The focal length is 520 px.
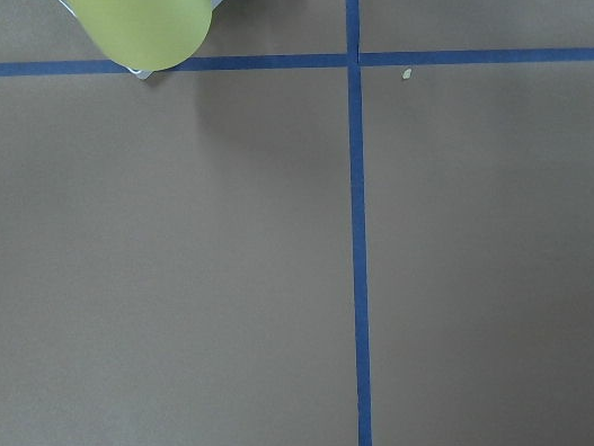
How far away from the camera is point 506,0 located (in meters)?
0.39

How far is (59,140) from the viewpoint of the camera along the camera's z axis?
1.308ft

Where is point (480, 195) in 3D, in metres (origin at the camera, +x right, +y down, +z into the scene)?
(0.137, -0.021, 0.388)

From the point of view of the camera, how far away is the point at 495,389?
0.38m

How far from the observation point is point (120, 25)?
26.6cm

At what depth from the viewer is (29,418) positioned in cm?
39.5

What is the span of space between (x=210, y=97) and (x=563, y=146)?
26.6cm

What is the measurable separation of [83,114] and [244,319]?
0.19 m

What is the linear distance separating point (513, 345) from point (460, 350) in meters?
0.04

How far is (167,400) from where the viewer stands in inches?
15.45

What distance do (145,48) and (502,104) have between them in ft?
0.83

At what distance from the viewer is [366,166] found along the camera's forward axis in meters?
0.39

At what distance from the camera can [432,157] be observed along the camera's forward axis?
1.278 ft

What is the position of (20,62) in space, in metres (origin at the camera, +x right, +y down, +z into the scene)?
(-0.204, -0.119, 0.401)

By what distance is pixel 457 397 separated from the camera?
1.264 ft

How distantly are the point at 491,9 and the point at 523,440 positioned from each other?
32.5 cm

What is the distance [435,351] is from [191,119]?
252mm

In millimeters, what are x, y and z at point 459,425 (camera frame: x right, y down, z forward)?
(122, 153, 385)
